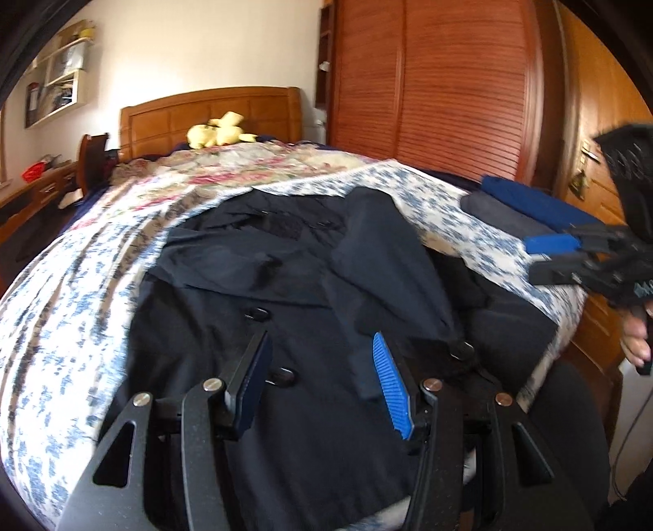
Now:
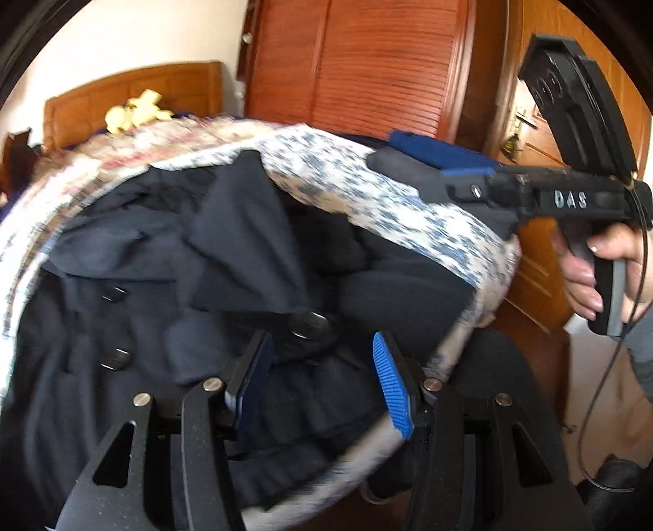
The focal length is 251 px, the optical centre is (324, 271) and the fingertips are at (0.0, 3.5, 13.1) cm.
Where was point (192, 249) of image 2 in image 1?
[342, 279]
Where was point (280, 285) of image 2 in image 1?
[431, 317]
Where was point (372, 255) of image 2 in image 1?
[486, 295]
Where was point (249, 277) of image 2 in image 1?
[402, 308]
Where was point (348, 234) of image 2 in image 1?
[468, 276]
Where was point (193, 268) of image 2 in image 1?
[349, 297]
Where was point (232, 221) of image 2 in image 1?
[381, 256]
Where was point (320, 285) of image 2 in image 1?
[459, 319]
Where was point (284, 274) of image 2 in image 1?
[433, 307]
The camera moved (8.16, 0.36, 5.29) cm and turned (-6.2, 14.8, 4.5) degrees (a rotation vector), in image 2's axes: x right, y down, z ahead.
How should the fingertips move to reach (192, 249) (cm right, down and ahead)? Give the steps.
In image 1: (342, 279)
Lens distortion: too large to triangulate
Estimated depth ≈ 24.2 cm
Right of the camera ≈ -14.2 cm
Down from the camera ≈ -2.4 cm
From the fingertips = (right, down, depth) - fingertips = (-14.2, -2.4, 24.2) - (0.0, 3.5, 13.1) = (-14.2, -5.9, 11.1) cm
Would the fingertips close on that exact spot? no
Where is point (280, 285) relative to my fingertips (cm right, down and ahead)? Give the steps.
In image 1: (431, 317)
Lens distortion: too large to triangulate
Estimated depth ≈ 21.0 cm
Right of the camera = (x - centre x) * depth / focal length = (280 - 324) * 21.0 / 251 = -3.7 cm
Down from the camera = (y - centre y) * depth / focal length = (285 - 271) * 21.0 / 251 = 1.2 cm
From the fingertips = (right, down, depth) - fingertips = (-3.7, 1.2, 21.0) - (0.0, 3.5, 13.1) = (-3.7, -2.3, 7.9) cm
Would the fingertips close on that exact spot? no
